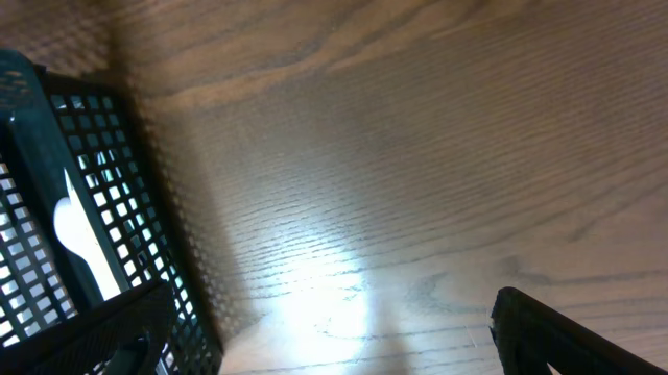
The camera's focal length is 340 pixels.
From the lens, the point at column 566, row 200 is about 25.9cm away.
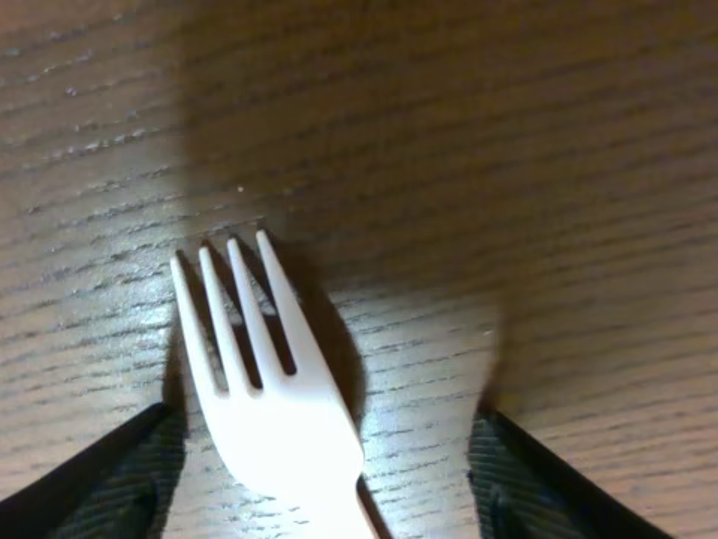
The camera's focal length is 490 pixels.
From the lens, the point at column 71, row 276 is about 8.1cm away.
